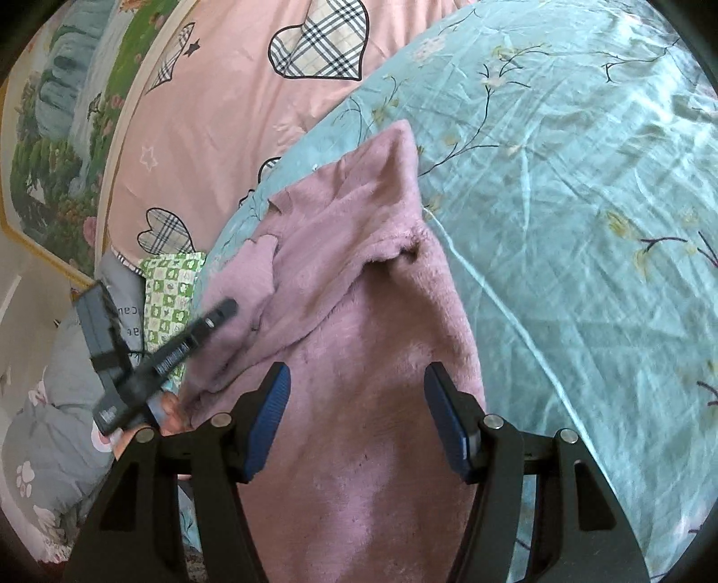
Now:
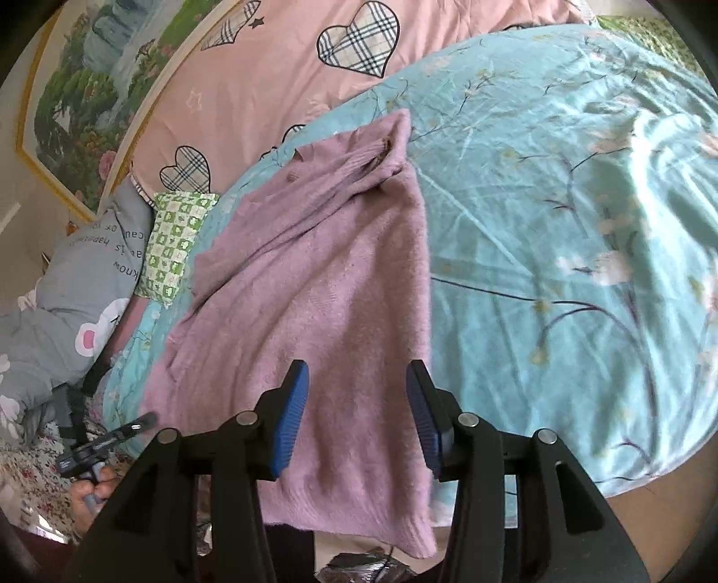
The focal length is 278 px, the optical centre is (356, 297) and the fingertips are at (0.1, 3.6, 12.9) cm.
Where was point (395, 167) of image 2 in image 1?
[406, 241]
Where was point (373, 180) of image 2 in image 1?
[377, 263]
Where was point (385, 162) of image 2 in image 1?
[390, 229]
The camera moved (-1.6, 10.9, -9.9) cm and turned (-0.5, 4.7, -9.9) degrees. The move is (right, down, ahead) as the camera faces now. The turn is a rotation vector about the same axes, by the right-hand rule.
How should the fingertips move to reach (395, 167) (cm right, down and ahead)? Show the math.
In image 1: (406, 241)
Lens distortion: too large to triangulate
Depth ≈ 27.3 cm
Right of the camera ≈ 4.2 cm
Down from the camera ≈ -13.9 cm
Offset = (right, down, depth) - fingertips = (4.2, -13.9, 27.3) - (0.1, 3.6, 12.9) = (4.1, -17.5, 14.4) cm
Between the fingers? no
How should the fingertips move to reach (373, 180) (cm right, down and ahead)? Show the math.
In image 1: (377, 263)
Lens distortion: too large to triangulate
Depth ≈ 28.4 cm
Right of the camera ≈ 1.9 cm
Down from the camera ≈ -12.8 cm
Offset = (right, down, depth) - fingertips = (1.9, -12.8, 28.4) - (0.1, 3.6, 12.9) = (1.8, -16.4, 15.5) cm
Between the fingers? no
